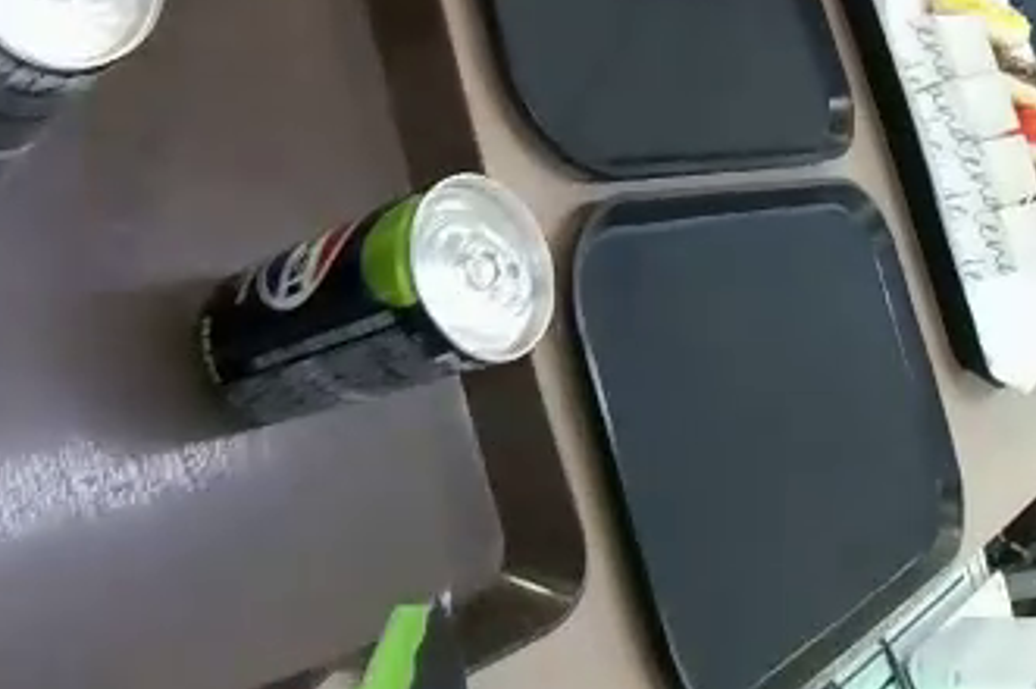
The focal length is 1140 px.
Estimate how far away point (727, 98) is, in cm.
65.0
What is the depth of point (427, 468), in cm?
41.1
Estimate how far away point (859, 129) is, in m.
0.792
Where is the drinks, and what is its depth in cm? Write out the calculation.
Location: (377, 305)
Edge pixels: (342, 229), (411, 387)
Apparent size = sqrt((411 - 342)^2 + (387 - 229)^2) = 172 px
Actual size ≈ 4.7 cm
Depth = focal length * actual size / apparent size = 1140 * 4.7 / 172 = 31.2 cm
